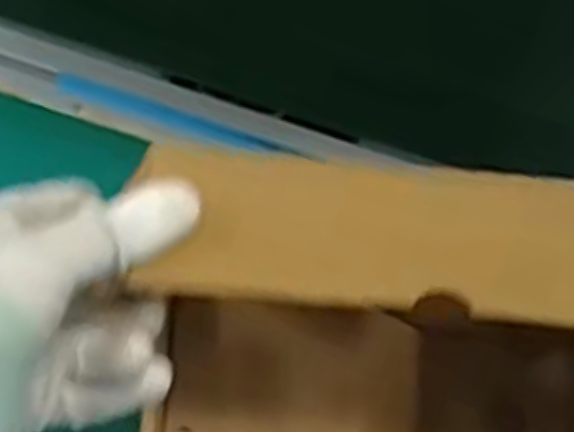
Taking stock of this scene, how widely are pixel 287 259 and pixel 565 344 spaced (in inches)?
9.22

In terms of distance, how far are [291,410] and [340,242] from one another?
13.6 cm

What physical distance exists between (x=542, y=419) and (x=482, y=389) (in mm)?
33

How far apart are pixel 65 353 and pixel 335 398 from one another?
146mm

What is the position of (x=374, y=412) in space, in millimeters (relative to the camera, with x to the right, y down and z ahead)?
(41, 93, 522)

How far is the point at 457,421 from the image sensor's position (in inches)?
21.77

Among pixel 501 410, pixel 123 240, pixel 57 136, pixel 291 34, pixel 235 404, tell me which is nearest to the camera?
pixel 123 240

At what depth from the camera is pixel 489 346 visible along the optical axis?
0.569m

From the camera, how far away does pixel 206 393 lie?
1.658 feet

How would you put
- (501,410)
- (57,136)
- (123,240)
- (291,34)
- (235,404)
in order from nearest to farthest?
(123,240)
(235,404)
(501,410)
(57,136)
(291,34)

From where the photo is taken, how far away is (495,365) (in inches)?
22.31

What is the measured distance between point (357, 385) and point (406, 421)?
1.42 inches

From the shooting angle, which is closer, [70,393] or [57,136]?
[70,393]

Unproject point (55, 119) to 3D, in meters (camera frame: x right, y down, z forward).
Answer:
(-0.132, -0.055, 0.643)

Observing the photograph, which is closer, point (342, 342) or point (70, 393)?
point (70, 393)

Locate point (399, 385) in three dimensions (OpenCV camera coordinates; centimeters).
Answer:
(5.5, 8.3, 54.4)

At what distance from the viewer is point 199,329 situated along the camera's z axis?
1.700 feet

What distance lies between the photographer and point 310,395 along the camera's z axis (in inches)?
19.89

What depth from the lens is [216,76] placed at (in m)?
1.276

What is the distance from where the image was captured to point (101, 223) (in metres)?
0.377

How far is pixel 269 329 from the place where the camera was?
0.520m

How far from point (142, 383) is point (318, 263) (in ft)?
0.252

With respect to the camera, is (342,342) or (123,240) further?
(342,342)
